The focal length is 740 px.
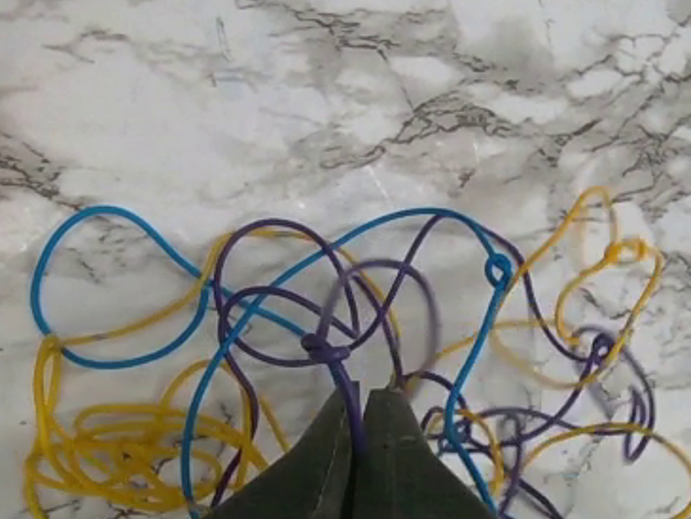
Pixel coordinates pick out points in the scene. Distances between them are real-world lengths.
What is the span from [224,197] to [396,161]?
0.054 meters

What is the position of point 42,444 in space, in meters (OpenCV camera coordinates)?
(-0.077, 0.047, 0.190)

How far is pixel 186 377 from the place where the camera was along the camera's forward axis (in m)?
0.204

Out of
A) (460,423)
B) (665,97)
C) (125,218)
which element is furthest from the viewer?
(665,97)

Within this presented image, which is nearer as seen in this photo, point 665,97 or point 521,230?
point 521,230

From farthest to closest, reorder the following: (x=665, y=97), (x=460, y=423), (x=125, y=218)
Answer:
(x=665, y=97) → (x=460, y=423) → (x=125, y=218)

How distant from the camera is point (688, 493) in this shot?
0.891ft

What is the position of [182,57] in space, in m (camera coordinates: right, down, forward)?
(-0.043, -0.053, 0.206)

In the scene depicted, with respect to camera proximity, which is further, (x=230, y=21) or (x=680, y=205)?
(x=680, y=205)

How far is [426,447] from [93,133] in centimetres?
13.3

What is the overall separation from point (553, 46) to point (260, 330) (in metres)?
0.138

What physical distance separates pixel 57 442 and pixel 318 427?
4.08 inches

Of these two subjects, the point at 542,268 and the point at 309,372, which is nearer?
the point at 309,372

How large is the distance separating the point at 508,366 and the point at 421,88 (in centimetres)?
9.4

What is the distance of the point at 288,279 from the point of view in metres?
0.215

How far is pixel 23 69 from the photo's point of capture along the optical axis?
0.192m

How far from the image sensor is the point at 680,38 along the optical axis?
27.2 cm

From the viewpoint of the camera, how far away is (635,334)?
26.3 centimetres

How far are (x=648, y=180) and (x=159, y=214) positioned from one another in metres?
0.173

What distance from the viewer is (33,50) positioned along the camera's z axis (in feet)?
0.633

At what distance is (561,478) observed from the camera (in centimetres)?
24.9

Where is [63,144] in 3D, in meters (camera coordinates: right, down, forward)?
(-0.071, -0.028, 0.195)

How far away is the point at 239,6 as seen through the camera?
0.696 feet
